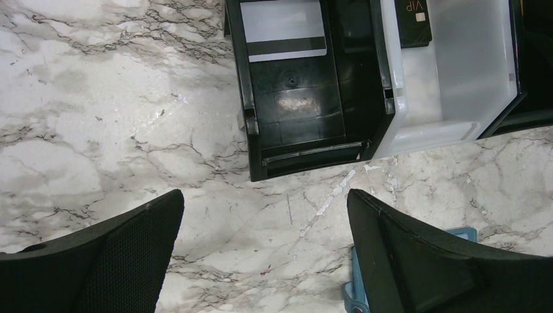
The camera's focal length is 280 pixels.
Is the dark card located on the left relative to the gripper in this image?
No
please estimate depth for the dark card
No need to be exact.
12 in
